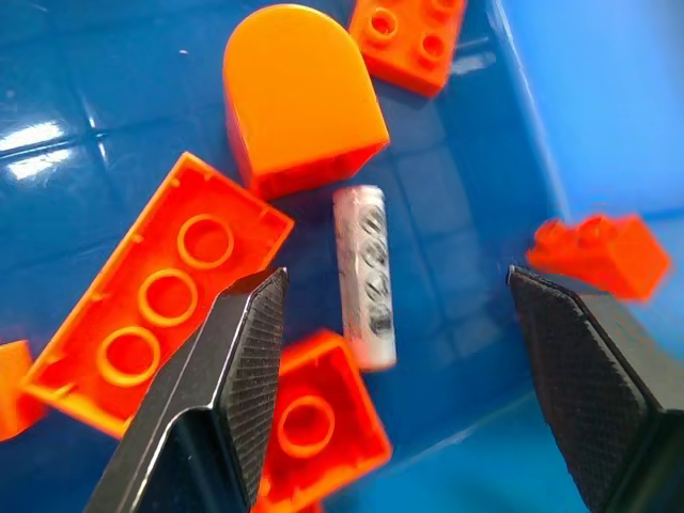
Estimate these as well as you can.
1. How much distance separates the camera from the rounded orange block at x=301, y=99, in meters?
roughly 0.095 meters
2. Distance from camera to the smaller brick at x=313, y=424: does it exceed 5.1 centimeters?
yes
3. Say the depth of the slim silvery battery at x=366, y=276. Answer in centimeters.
roughly 11.3 centimeters
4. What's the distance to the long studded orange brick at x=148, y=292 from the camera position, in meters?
roughly 0.101 meters
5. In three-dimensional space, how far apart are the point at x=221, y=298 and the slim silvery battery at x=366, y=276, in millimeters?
roughly 46 millimeters
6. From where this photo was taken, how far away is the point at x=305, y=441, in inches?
roughly 4.0 inches
